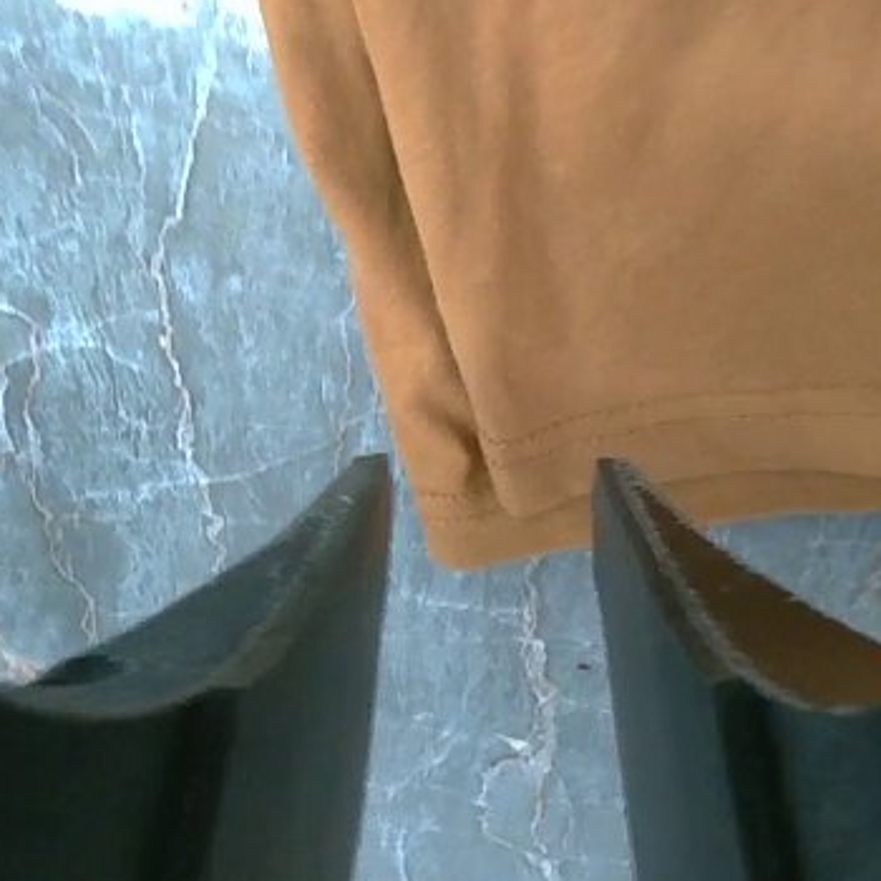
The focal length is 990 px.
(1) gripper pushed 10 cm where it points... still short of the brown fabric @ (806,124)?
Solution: No.
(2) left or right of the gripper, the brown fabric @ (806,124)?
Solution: Right.
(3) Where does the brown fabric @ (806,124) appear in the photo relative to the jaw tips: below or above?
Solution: Above.
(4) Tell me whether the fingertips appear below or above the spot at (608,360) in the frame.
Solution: Below.
